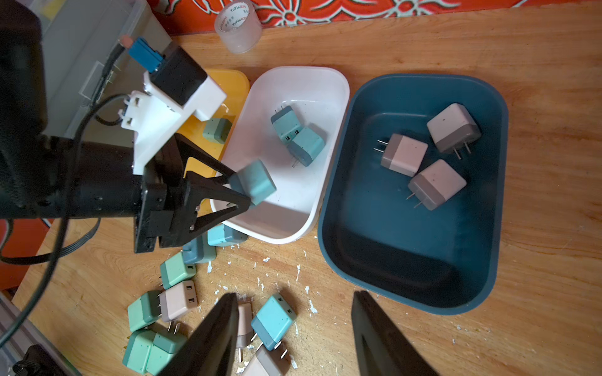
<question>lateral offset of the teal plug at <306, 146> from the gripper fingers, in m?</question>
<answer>0.015 metres to the right.</answer>
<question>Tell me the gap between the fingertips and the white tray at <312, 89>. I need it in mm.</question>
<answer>333 millimetres.</answer>
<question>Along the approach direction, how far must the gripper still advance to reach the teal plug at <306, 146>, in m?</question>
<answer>0.252 metres.</answer>
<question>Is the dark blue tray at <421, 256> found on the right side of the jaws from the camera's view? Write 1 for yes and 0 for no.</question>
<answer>1</answer>
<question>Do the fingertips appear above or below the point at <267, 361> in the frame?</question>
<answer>Above.</answer>
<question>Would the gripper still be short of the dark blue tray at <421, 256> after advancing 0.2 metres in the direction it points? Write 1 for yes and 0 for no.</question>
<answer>0</answer>
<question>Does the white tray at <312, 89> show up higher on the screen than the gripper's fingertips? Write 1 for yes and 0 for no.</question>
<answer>1.</answer>
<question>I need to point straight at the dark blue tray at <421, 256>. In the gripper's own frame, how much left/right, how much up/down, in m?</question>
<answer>0.154 metres to the right, 0.103 metres down.</answer>
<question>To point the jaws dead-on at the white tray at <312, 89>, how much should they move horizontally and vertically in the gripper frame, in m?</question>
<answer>0.027 metres to the right, 0.061 metres up.</answer>
